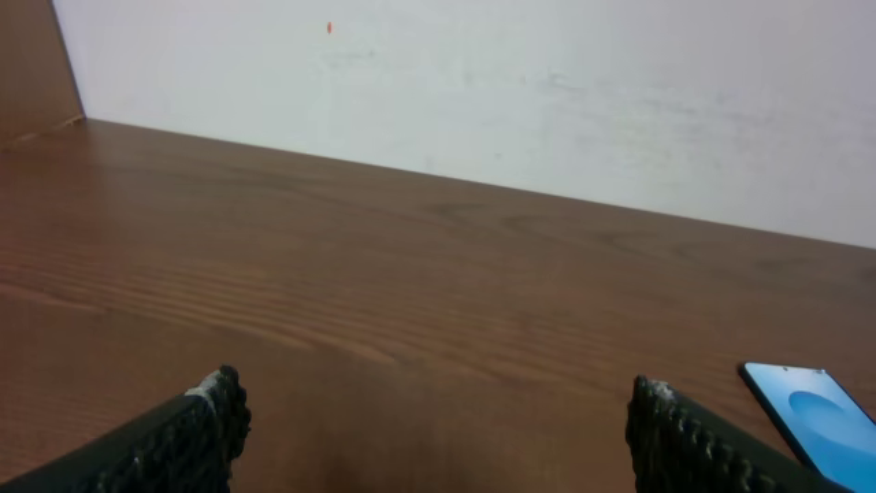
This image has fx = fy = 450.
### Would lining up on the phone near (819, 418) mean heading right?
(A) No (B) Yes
B

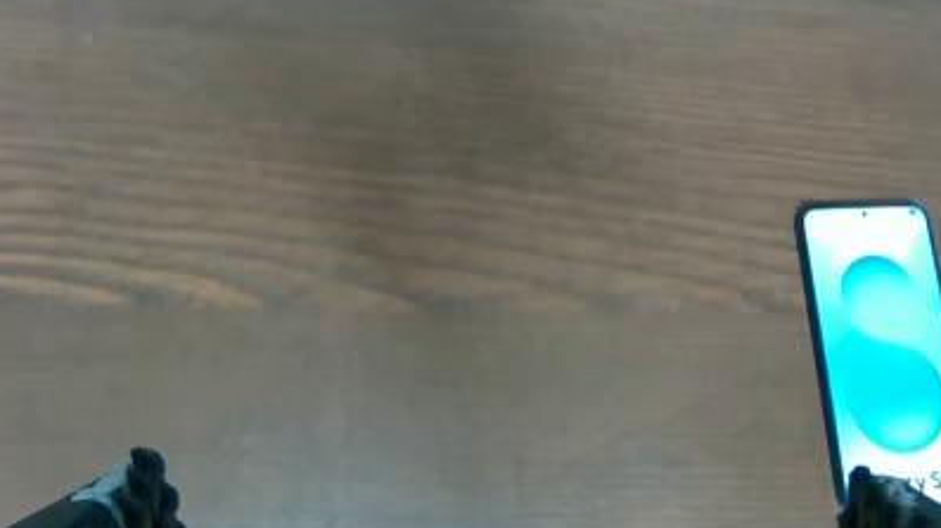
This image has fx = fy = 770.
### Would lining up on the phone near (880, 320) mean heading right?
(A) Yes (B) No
A

